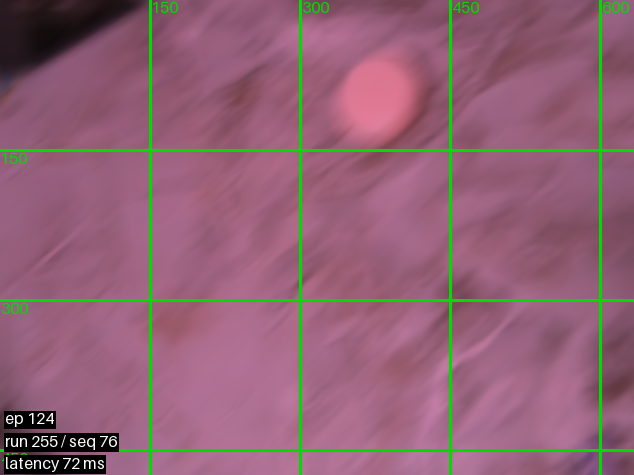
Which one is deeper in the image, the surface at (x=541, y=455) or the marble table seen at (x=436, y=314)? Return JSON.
{"answer": "marble table seen at (x=436, y=314)"}

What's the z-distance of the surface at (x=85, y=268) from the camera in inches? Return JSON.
{"answer_in": 17.6}

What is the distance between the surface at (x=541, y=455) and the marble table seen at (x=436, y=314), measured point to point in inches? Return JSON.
{"answer_in": 2.9}

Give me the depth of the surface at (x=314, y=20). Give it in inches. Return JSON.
{"answer_in": 16.2}

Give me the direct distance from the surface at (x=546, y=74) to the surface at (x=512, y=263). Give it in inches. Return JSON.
{"answer_in": 3.7}

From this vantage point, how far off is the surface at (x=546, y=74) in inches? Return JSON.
{"answer_in": 12.4}

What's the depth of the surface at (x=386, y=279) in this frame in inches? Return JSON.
{"answer_in": 12.9}

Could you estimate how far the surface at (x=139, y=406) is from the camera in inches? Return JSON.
{"answer_in": 15.3}

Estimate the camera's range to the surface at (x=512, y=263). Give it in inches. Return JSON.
{"answer_in": 11.7}

